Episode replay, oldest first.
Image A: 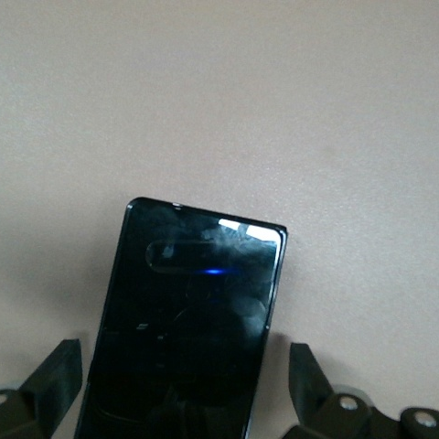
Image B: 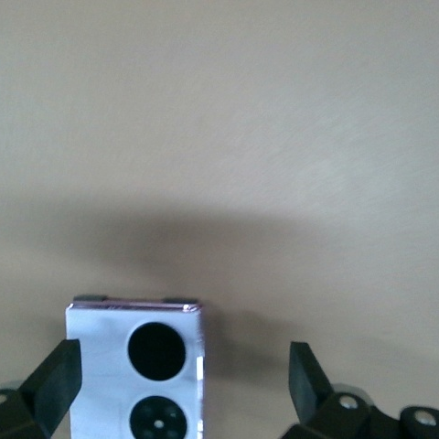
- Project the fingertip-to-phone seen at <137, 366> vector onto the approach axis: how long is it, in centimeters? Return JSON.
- {"estimate_cm": 1.9}
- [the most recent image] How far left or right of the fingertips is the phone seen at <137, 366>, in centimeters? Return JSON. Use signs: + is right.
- {"right_cm": -2.8}
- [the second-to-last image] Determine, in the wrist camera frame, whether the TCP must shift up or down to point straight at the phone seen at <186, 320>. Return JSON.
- {"estimate": "up"}
